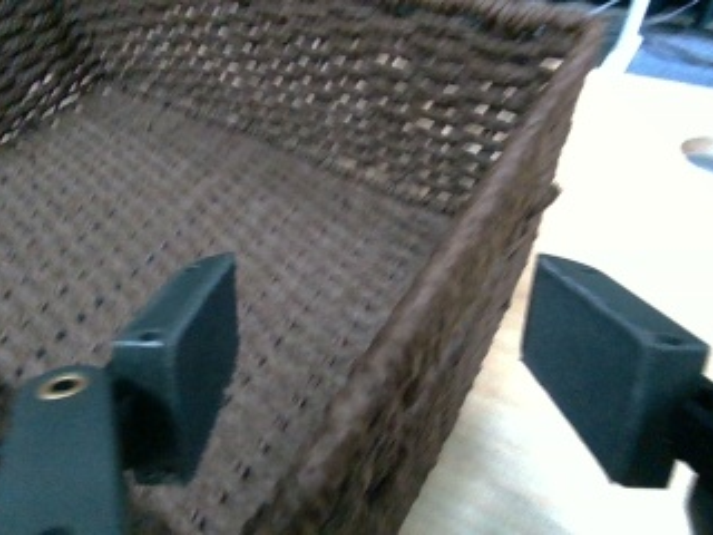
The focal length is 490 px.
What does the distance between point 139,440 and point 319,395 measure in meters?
0.146

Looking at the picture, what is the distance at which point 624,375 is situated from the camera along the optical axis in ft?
0.243

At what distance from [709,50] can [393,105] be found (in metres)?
1.877

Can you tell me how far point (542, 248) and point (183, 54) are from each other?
26.9 cm

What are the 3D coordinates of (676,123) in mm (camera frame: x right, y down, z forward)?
(222, -100, 345)

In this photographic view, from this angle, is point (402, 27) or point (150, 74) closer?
point (402, 27)

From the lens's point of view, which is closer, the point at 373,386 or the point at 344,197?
the point at 373,386

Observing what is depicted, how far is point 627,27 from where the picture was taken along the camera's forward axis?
156.9 cm

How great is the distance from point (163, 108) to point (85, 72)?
0.074 meters

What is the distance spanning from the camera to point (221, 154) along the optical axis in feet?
1.106

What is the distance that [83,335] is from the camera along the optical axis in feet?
0.792

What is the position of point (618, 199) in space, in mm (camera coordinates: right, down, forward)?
(157, -41, 297)

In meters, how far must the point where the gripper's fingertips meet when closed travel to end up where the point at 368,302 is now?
0.135

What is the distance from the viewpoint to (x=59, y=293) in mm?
261

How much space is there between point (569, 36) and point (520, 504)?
180 millimetres

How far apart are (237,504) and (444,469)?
3.26 inches

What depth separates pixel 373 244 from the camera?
0.896 ft

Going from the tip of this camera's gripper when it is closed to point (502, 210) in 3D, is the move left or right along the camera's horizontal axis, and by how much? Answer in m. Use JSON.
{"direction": "right", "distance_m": 0.029}

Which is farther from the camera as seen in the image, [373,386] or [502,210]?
[502,210]

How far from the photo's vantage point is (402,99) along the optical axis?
0.256 meters

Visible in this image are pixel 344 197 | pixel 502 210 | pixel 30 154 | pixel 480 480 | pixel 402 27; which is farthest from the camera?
pixel 30 154

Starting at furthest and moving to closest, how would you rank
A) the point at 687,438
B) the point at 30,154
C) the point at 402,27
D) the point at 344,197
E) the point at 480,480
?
the point at 30,154
the point at 344,197
the point at 402,27
the point at 480,480
the point at 687,438

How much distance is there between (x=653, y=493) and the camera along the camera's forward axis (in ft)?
0.613

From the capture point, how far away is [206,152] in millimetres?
339

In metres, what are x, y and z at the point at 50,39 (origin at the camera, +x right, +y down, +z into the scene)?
(-0.230, -0.172, 0.350)

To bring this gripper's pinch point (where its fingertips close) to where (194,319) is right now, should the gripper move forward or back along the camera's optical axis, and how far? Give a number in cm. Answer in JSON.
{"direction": "back", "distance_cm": 3.4}

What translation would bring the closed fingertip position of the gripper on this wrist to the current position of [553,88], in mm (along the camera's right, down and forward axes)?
(56, -61, 36)
